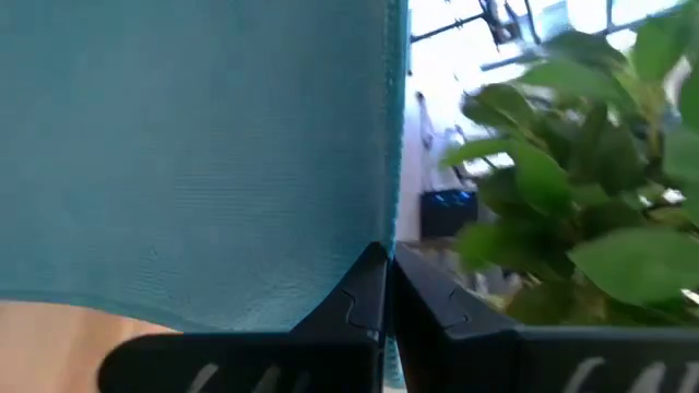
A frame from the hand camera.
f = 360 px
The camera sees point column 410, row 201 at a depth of 290 cm.
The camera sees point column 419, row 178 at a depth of 315 cm.
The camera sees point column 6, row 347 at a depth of 25 cm.
